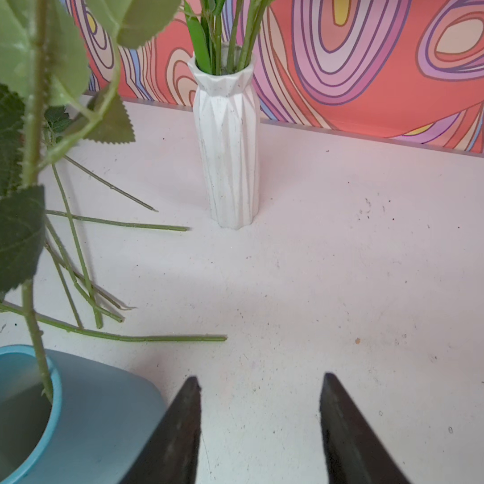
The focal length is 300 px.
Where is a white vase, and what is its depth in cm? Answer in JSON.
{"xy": [226, 110], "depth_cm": 33.5}
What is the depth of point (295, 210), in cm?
51.3
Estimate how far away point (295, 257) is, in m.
0.463
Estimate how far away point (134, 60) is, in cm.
64.5
